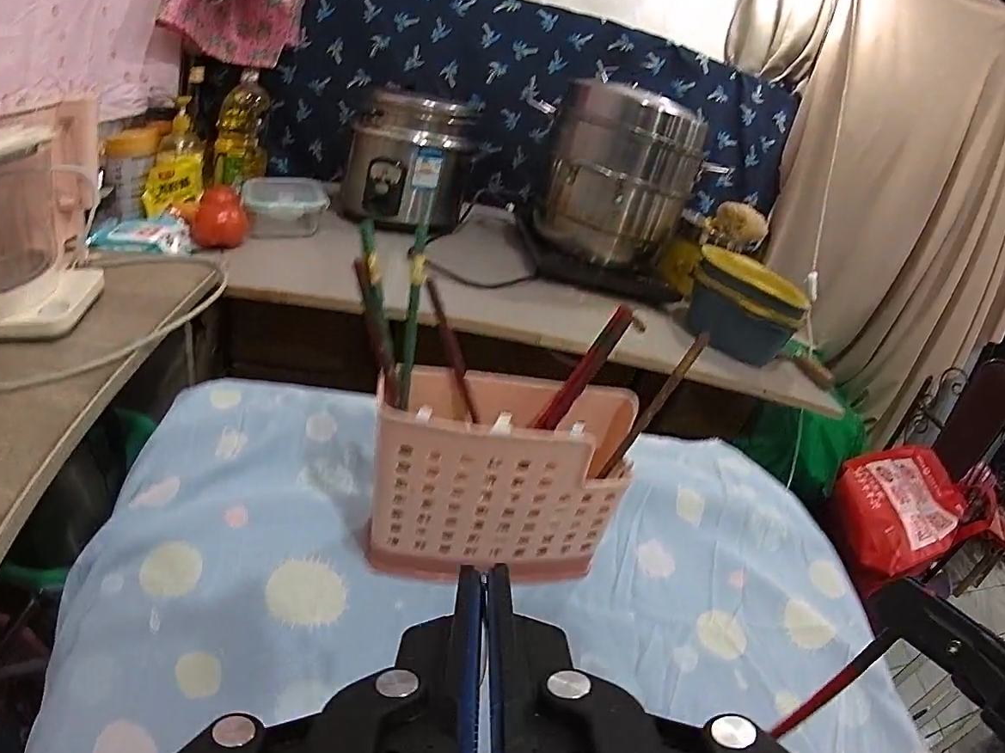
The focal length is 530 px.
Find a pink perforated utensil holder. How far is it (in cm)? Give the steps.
Pixel: (462, 494)
Endpoints: (375, 467), (623, 492)
Apparent size = sqrt((623 - 375)^2 + (492 - 467)^2) = 249 px
Actual size ≈ 17.6 cm
Depth = focal length * actual size / apparent size = 530 * 17.6 / 249 = 37.5 cm
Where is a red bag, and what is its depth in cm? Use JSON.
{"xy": [896, 510], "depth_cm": 86.3}
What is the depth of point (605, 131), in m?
0.733
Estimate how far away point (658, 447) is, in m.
0.609
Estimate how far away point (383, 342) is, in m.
0.330
